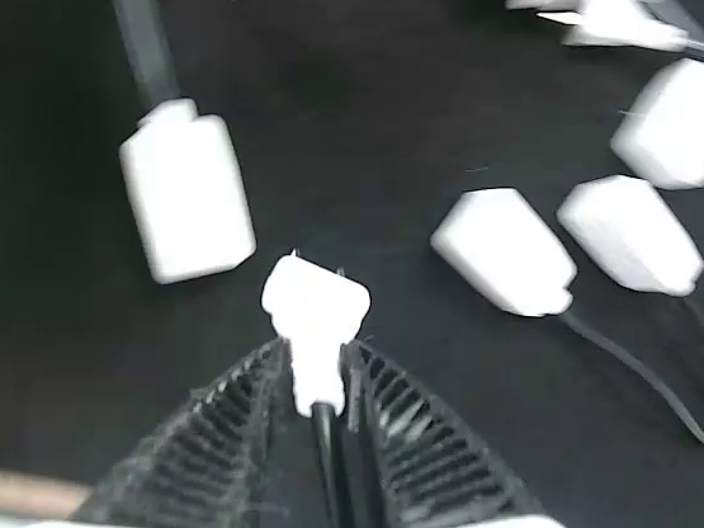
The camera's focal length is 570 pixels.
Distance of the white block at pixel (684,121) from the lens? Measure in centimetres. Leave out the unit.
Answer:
24.9
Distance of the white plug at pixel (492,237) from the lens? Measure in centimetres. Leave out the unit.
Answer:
22.4
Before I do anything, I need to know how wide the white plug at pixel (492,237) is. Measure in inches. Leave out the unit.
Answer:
1.5
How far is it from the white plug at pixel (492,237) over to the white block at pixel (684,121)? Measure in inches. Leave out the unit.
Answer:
4.2
